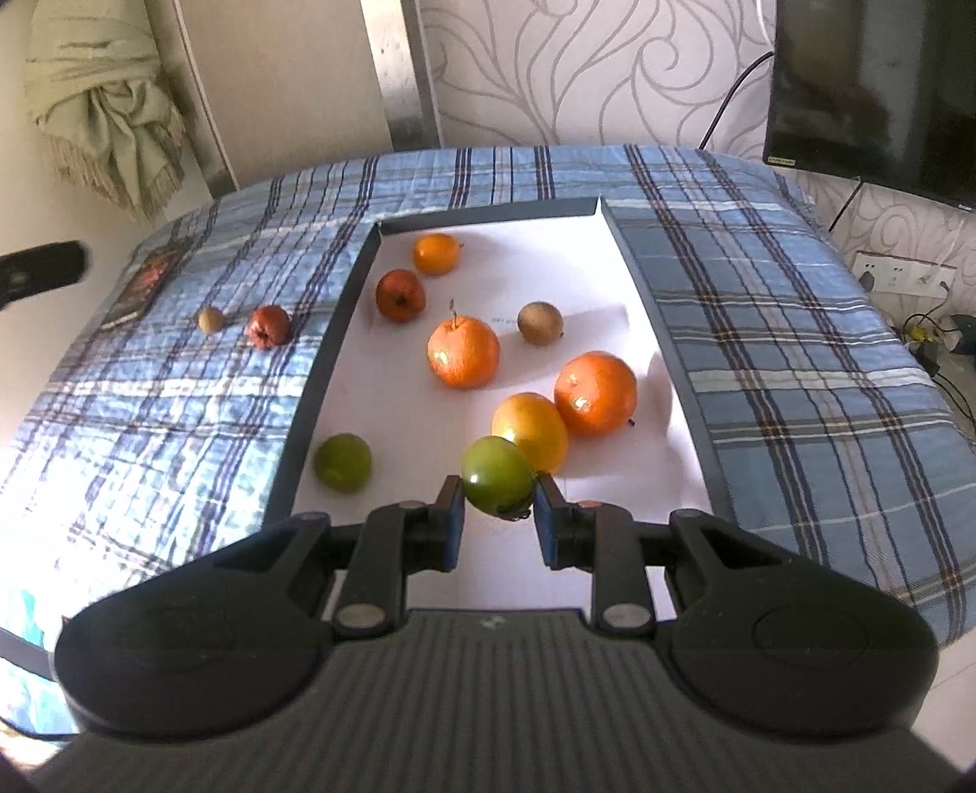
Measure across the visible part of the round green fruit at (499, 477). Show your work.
Real size ≈ 2.5 cm
Opposite edges: (488, 436), (508, 510)
Size in the image = √((508 − 488)² + (510 − 436)²) = 77 px
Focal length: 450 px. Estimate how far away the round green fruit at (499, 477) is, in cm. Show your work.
Distance = focal length × real size ÷ size in the image = 450 × 2.5 ÷ 77 = 14.6 cm
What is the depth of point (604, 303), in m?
0.287
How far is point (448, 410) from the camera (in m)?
0.241
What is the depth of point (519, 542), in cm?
18.5
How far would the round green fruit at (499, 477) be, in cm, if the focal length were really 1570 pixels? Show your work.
Distance = focal length × real size ÷ size in the image = 1570 × 2.5 ÷ 77 = 51.0 cm
